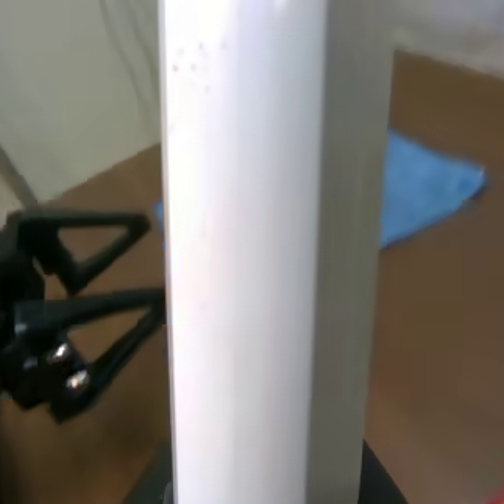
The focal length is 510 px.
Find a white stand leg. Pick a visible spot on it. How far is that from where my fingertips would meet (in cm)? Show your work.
Where the fingertips would meet: at (260, 442), depth ≈ 9.9 cm
White stand leg: at (273, 63), depth ≈ 5.2 cm
Forward = object depth - fingertip depth = 5.2 - 9.9 = -4.7 cm
Right of the fingertips ≈ 0.1 cm
Down from the fingertips ≈ -5.3 cm
Straight-line distance = sqrt(forward^2 + right^2 + down^2) = sqrt((-4.7)^2 + 0.1^2 + (-5.3)^2) = 7.1 cm
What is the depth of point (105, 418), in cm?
46.8
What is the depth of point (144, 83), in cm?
182.6
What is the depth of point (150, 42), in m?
1.780
